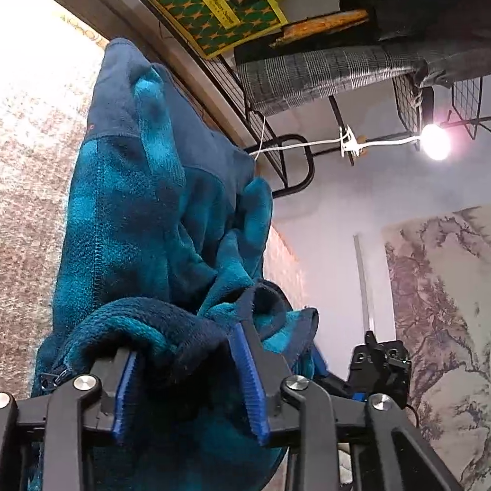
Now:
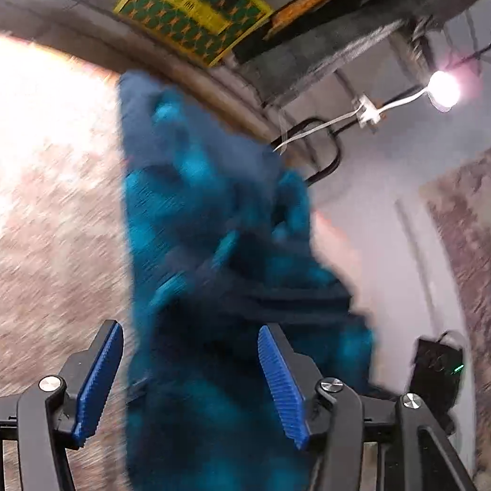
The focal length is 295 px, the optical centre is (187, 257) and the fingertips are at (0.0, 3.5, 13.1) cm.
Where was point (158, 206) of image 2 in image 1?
[112, 180]
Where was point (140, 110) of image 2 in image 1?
[121, 78]
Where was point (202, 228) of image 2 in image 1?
[152, 215]
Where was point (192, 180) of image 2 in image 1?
[155, 161]
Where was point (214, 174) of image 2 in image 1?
[180, 161]
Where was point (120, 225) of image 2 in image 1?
[69, 192]
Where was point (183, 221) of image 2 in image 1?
[135, 202]
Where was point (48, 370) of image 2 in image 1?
out of view
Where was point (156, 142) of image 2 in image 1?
[130, 113]
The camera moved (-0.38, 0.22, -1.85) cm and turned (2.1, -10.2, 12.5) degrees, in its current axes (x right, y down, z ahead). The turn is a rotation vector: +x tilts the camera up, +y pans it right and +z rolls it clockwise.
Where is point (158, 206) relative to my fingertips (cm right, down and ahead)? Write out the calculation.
Match in image 1: (112, 180)
Lens distortion: small
Without the rotation = (112, 180) rotated by (-2.1, 10.2, -12.5) degrees = (153, 205)
Shift in x = 153 - 158 = -5 px, too small to triangulate
Estimated depth ≈ 20.9 cm
Right of the camera = (x - centre x) × depth / focal length = (158 - 187) × 20.9 / 295 = -2.1 cm
Down from the camera = (y - centre y) × depth / focal length = (206 - 257) × 20.9 / 295 = -3.6 cm
From the fingertips = (right, down, depth) - fingertips = (-2.1, -3.6, 20.9) - (0.0, 3.5, 13.1) = (-2.1, -7.1, 7.8) cm
Is that point where the fingertips would close? no
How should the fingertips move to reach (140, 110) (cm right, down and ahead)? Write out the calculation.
Match in image 1: (121, 78)
Lens distortion: too large to triangulate
Estimated depth ≈ 25.8 cm
Right of the camera ≈ -4.6 cm
Down from the camera ≈ -14.2 cm
From the fingertips = (right, down, depth) - fingertips = (-4.6, -14.2, 25.8) - (0.0, 3.5, 13.1) = (-4.6, -17.7, 12.7) cm
Is that point where the fingertips would close? no
